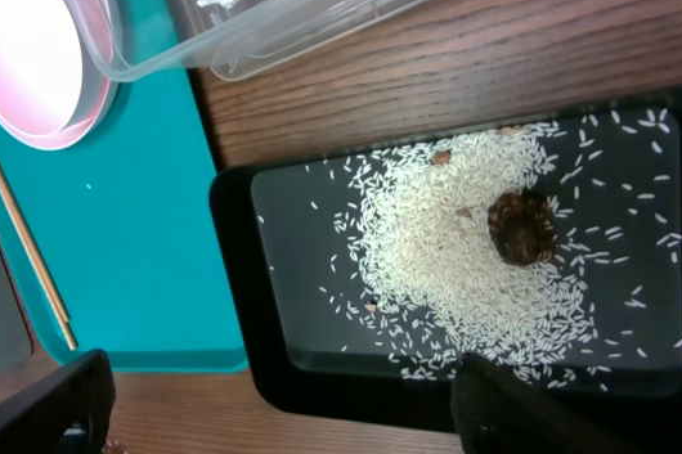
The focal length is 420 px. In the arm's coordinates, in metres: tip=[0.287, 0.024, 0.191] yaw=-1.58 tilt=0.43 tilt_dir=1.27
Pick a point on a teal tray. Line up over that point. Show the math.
Teal tray: pixel (122, 233)
Going straight down, the gripper lands at: (407, 192)
Offset right in the picture: about -0.251 m
Offset up in the picture: about -0.067 m
Picture right, in the arm's axes = (cos(yaw), sin(yaw)) = (cos(-1.58), sin(-1.58)) = (-0.009, -1.000)
Picture up, in the arm's axes = (-sin(yaw), cos(yaw)) = (1.000, -0.009)
Move = offset right * picture right + offset up * picture up = -0.251 * (-0.009, -1.000) + (-0.067) * (1.000, -0.009) = (-0.065, 0.252) m
Goal = tip + move = (0.287, 0.024) + (-0.065, 0.252) = (0.222, 0.276) m
Distance to move = sqrt((-0.065)^2 + 0.252^2) = 0.260 m
Lined up before moving (within 0.02 m)? 0.260 >= 0.02, so no
